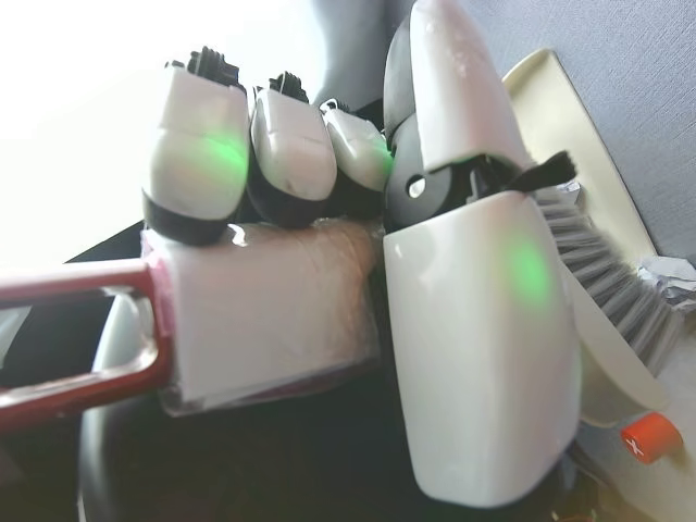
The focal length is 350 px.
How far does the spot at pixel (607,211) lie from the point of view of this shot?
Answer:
Approx. 18.7 cm.
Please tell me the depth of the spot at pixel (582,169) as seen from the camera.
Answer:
Approx. 18.8 cm.
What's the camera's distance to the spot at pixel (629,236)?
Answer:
Approx. 18.2 cm.
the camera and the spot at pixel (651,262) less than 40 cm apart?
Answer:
Yes.
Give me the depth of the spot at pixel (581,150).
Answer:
Approx. 18.3 cm.
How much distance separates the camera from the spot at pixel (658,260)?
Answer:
Approx. 17.2 cm.
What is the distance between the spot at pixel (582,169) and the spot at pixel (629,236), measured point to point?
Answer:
Approx. 4.5 cm.
